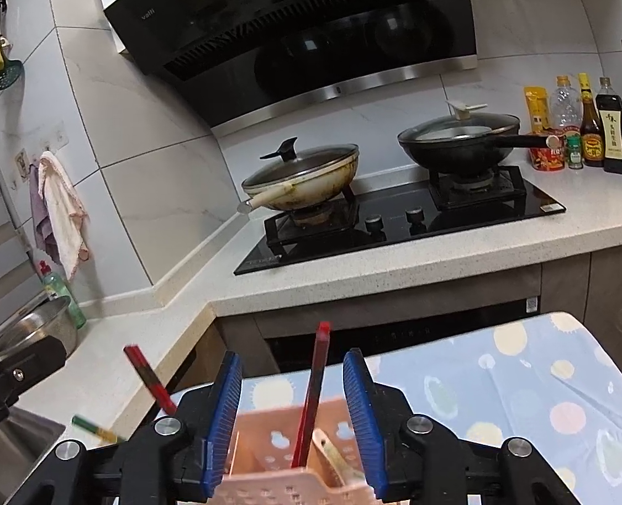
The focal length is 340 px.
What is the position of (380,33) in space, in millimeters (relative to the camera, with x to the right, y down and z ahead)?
(198, -603, 790)

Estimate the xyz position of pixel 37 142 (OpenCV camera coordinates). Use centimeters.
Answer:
(-68.4, -29.8, 62.9)

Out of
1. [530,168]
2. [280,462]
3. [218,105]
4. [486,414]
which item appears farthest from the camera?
[218,105]

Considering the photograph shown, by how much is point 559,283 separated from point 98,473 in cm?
71.2

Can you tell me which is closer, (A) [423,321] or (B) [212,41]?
(A) [423,321]

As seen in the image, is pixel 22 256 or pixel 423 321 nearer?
pixel 423 321

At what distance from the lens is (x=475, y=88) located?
2.973ft

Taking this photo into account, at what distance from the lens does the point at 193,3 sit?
631 millimetres

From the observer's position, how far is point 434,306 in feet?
1.989

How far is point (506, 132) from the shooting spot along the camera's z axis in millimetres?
618

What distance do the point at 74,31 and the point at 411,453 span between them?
96.7cm

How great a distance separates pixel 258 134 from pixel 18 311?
3.182 feet

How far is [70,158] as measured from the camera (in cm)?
63.1

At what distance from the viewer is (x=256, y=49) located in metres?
0.834

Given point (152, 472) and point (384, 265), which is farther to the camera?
point (384, 265)

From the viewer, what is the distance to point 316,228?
0.861 meters

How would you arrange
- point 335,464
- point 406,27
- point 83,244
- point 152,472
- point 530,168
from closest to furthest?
point 152,472, point 335,464, point 83,244, point 406,27, point 530,168

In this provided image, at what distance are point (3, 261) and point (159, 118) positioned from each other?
63.9cm

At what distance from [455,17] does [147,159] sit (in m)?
0.908

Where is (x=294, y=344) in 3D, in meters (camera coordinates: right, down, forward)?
(-0.035, 0.200, 0.727)

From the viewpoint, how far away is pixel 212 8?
64.4 centimetres

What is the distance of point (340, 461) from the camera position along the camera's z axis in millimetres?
255

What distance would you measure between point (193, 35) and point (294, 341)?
78.9cm
